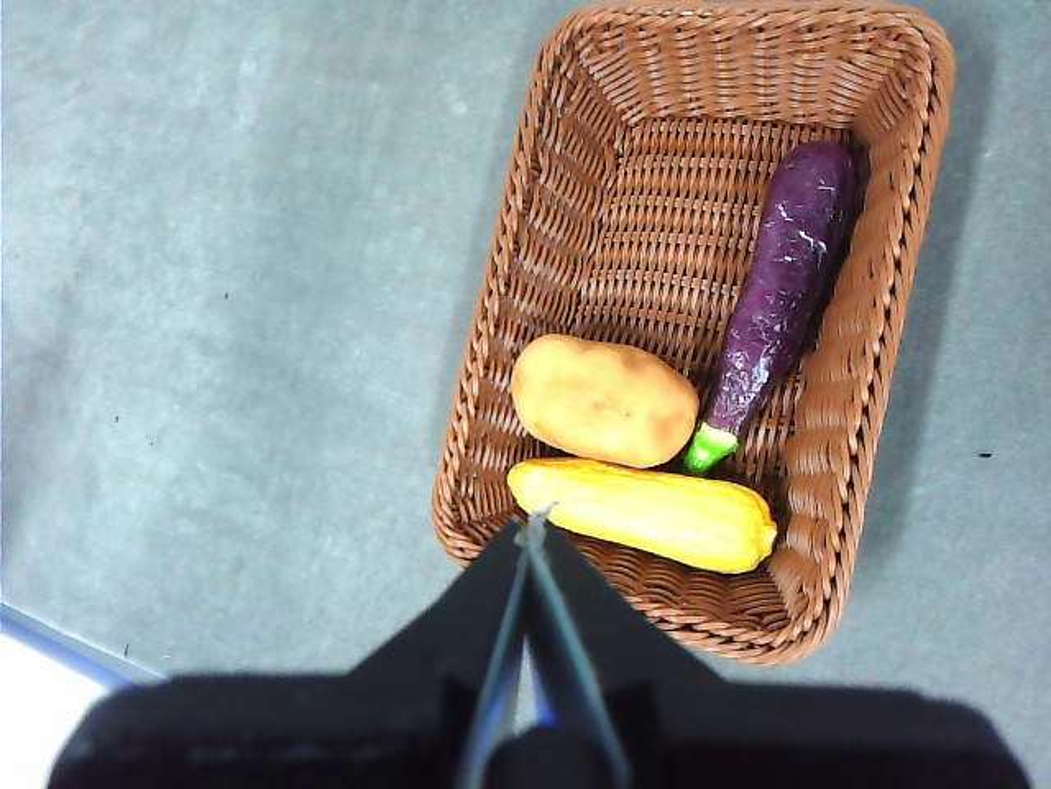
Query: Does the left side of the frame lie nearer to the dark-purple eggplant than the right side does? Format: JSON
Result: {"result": "no"}
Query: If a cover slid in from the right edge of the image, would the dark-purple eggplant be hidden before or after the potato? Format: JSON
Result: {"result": "before"}
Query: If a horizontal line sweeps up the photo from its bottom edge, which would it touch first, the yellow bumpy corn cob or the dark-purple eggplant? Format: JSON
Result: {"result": "the yellow bumpy corn cob"}
